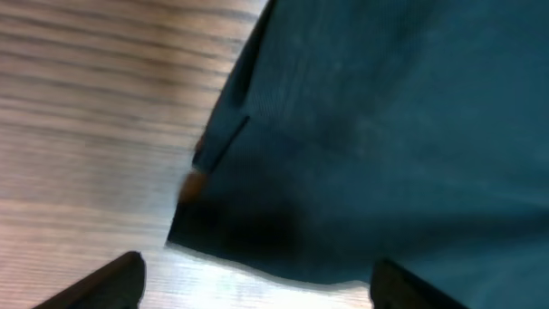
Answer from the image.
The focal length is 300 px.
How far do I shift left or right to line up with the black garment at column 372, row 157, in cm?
Right by 5.4 cm

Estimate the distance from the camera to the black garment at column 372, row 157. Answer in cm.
13.8 cm

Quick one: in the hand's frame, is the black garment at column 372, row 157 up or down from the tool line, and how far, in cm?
Up by 1.4 cm

